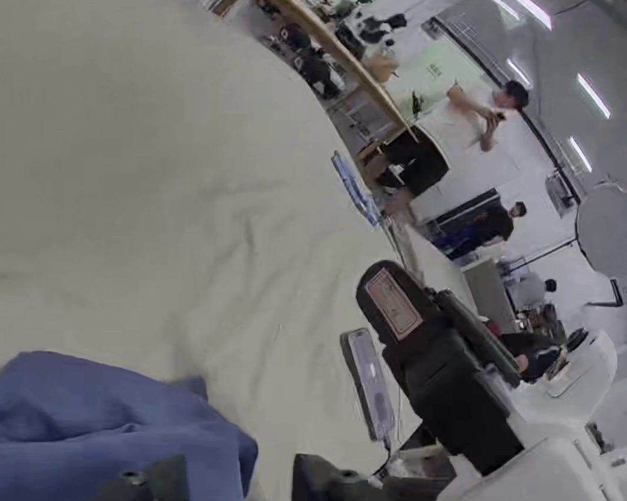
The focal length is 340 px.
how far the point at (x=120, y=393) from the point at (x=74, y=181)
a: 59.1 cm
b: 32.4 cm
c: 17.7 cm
c
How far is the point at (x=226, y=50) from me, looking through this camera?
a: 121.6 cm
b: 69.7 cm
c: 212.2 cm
b
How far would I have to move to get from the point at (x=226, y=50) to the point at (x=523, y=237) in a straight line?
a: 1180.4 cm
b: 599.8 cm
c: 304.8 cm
b
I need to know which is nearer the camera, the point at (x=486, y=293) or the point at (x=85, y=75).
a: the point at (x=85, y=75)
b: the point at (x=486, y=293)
a
